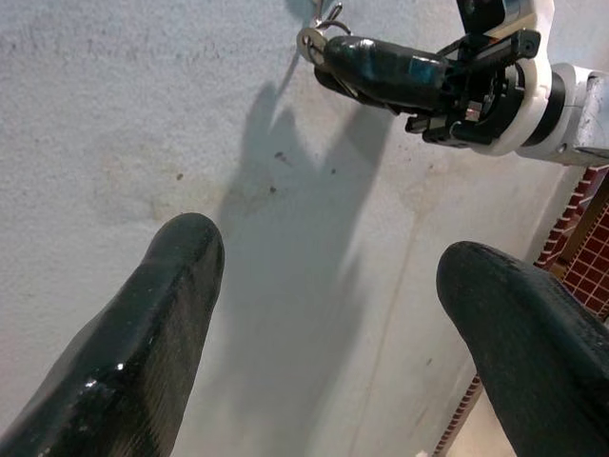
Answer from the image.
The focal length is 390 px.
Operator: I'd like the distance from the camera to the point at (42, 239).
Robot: 20.5 cm
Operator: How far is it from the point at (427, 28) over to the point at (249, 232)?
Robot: 19.6 cm
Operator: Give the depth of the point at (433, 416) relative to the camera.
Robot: 80.4 cm
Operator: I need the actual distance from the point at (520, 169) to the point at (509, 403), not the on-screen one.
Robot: 46.7 cm
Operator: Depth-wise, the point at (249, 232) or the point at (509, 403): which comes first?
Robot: the point at (509, 403)
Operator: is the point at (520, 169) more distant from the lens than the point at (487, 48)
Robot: yes
